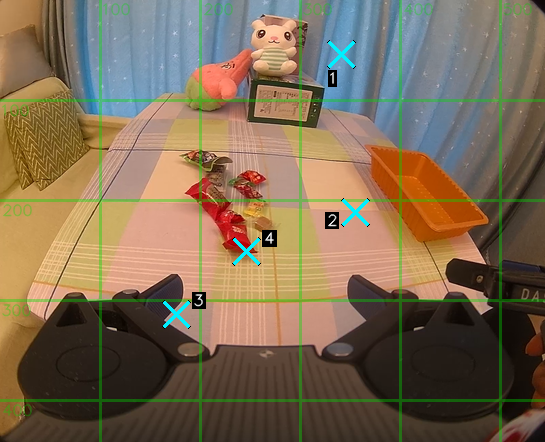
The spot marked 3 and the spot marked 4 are 123 millimetres apart.
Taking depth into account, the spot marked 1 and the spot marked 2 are 763 millimetres apart.
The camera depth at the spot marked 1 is 840 millimetres.
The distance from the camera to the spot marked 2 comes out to 449 millimetres.
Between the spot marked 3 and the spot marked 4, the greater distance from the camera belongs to the spot marked 4.
